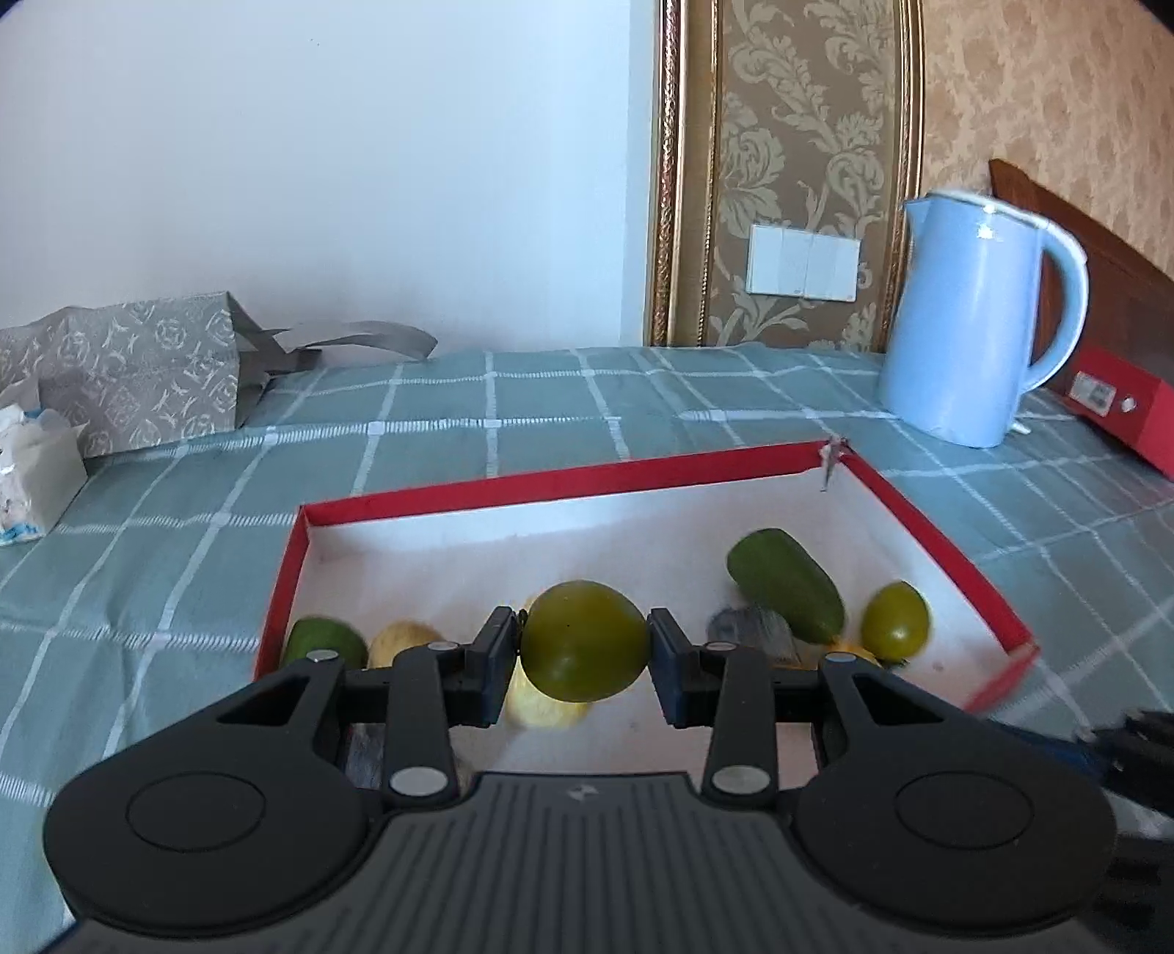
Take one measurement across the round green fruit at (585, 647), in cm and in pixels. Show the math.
True size ≈ 3.2 cm
Edges: (585, 580), (585, 702)
Size in pixels = 702 − 580 = 122 px
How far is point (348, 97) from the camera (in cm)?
51.2
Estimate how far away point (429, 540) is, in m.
0.28
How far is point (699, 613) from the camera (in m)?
0.25
